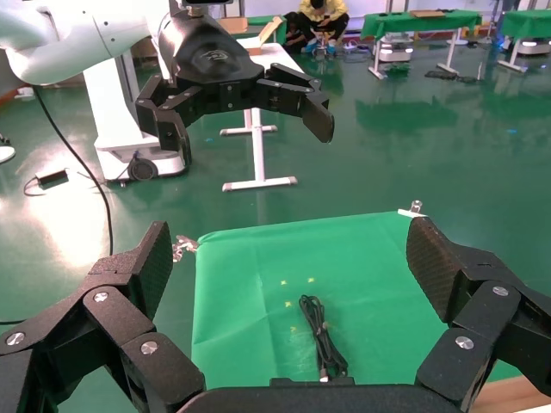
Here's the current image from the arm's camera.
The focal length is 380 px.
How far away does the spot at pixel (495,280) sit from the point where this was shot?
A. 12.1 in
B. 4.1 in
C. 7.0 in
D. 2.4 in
B. 4.1 in
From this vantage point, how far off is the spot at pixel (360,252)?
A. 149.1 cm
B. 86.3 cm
B. 86.3 cm
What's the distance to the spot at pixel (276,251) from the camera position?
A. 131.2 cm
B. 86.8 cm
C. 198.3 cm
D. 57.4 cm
B. 86.8 cm
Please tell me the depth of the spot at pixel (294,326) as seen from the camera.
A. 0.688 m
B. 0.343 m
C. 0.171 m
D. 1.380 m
A. 0.688 m
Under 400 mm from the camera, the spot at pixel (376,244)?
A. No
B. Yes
A. No
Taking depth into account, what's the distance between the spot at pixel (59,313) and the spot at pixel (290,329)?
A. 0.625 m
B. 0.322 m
A. 0.625 m
